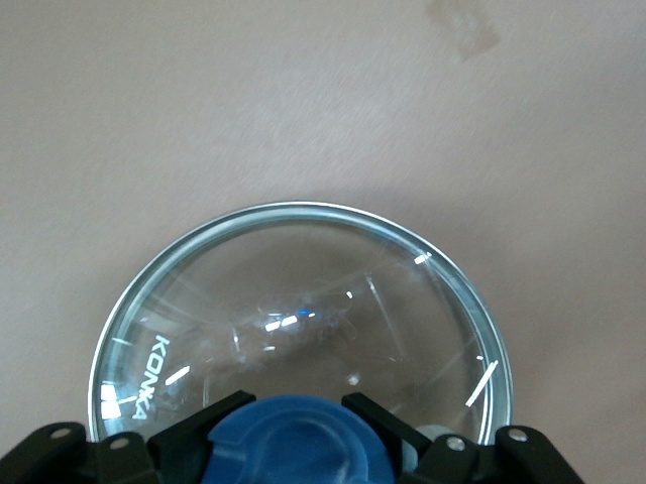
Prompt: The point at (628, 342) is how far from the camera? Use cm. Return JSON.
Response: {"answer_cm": 17.8}

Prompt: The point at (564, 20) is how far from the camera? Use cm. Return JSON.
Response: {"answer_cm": 16.5}

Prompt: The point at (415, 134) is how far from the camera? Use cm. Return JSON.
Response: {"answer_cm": 16.6}

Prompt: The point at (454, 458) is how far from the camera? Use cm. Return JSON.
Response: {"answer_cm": 10.0}

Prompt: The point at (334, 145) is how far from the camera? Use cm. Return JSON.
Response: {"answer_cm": 16.5}

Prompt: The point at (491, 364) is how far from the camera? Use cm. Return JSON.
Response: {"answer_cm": 16.7}

